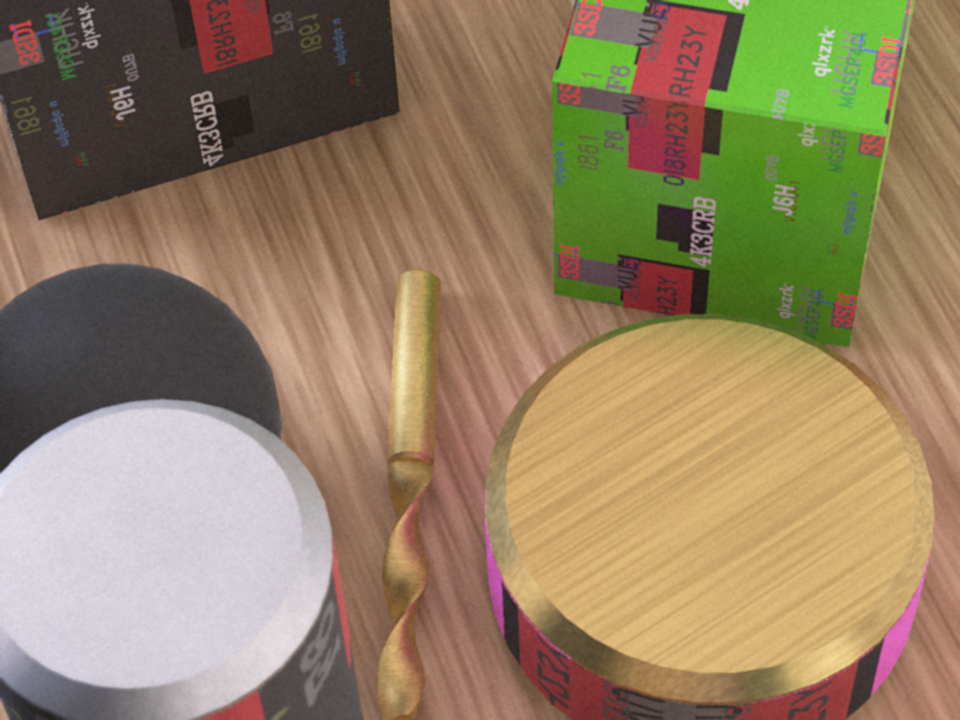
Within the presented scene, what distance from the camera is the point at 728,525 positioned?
0.458m

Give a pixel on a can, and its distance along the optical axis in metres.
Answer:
(706,526), 0.458 metres

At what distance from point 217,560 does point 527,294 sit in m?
0.197

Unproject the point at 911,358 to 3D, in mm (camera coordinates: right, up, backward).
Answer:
(91, 0, -519)

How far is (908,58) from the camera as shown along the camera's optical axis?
563 mm

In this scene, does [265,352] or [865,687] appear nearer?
[865,687]

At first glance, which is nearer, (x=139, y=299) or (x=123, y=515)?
(x=123, y=515)

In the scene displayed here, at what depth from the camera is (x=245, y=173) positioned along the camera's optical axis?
1.808ft

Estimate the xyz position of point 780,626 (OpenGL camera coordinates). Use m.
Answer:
(0.055, -0.048, -0.446)

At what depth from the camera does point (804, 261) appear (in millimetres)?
498

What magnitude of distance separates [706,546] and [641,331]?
49 millimetres

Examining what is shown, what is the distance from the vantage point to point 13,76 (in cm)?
50.5

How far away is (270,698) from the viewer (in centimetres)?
34.3

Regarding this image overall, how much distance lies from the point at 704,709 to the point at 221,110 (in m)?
0.178

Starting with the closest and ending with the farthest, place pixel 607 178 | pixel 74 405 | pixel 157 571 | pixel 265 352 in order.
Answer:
pixel 157 571 < pixel 74 405 < pixel 607 178 < pixel 265 352

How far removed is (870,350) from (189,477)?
0.210 meters

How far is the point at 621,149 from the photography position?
0.482 metres

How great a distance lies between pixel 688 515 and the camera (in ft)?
1.506
